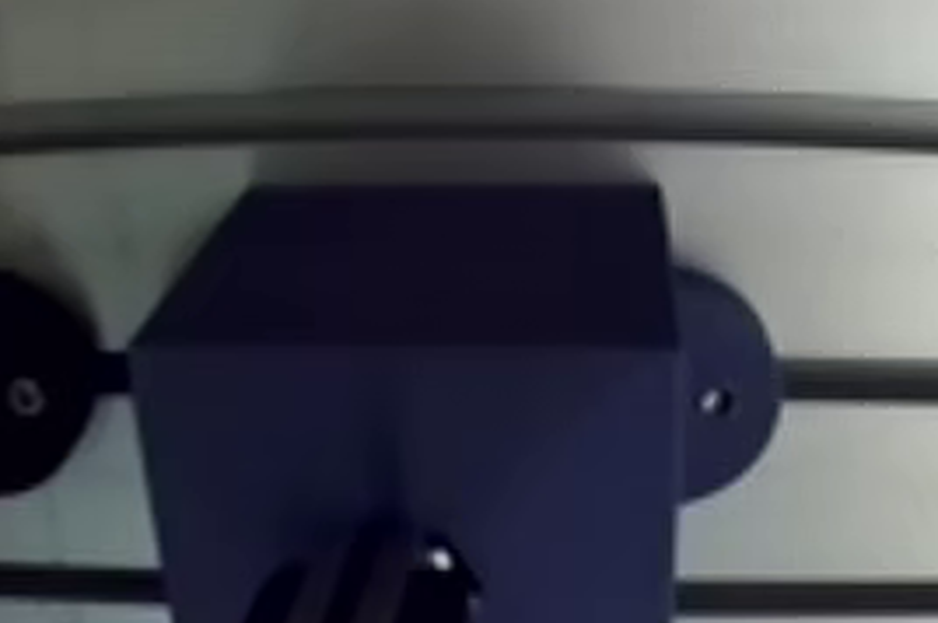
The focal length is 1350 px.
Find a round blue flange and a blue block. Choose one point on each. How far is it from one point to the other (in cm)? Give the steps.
Round blue flange: at (722, 337), depth ≈ 23.7 cm
Blue block: at (404, 355), depth ≈ 17.5 cm
Gap across the image ≈ 4.7 cm
Depth gap = 23.7 − 17.5 = 6.2 cm
Straight-line distance = √(gap across the image² + depth gap²) = √(4.7² + 6.2²) = 7.8 cm
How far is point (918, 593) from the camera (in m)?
0.281
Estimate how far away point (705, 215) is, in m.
0.236
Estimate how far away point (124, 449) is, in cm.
25.8
